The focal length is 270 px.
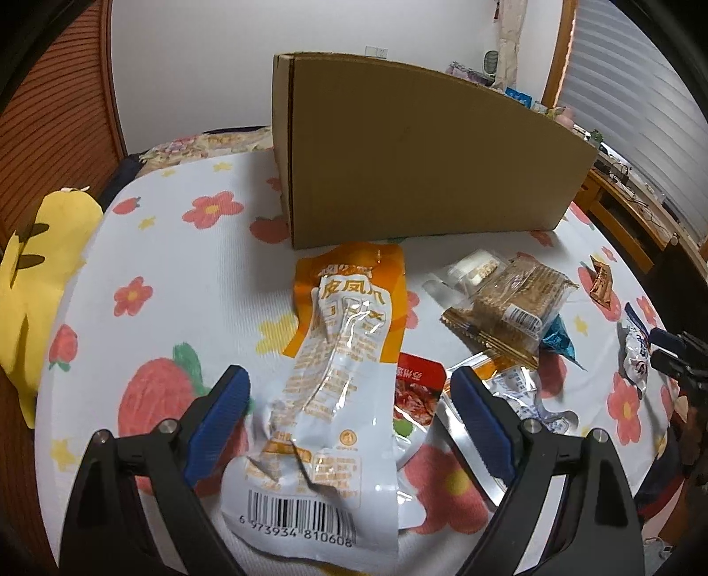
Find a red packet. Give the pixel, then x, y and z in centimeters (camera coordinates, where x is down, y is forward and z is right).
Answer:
(416,390), at (4.3, 11.5, 2.9)

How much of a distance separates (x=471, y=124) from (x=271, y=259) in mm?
155

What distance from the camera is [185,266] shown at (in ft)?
0.531

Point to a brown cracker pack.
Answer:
(509,306)

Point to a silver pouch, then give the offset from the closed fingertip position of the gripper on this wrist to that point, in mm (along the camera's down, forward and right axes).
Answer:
(518, 399), offset (18, -19, 84)

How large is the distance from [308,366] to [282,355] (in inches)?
1.00

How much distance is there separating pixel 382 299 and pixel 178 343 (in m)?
0.114

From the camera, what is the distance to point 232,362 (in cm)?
12.6

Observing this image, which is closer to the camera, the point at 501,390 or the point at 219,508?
the point at 219,508

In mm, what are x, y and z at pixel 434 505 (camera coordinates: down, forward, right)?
(95, 91, 37)

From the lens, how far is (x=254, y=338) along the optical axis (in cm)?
13.7

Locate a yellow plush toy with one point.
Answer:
(40, 275)

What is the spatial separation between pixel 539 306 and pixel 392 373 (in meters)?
0.098

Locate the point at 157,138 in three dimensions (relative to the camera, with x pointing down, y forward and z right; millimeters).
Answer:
(-1135, 1361, -1419)

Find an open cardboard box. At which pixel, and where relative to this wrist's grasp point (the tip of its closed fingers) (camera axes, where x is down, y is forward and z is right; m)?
(421, 155), offset (-0.117, 0.014, 0.042)

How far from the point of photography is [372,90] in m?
0.105

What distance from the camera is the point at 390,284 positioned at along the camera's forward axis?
14.3 cm

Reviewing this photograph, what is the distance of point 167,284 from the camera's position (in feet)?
0.495

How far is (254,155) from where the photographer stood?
0.917 feet

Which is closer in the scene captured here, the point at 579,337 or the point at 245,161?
the point at 579,337

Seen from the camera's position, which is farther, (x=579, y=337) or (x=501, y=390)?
(x=579, y=337)

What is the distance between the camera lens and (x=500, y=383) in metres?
0.123
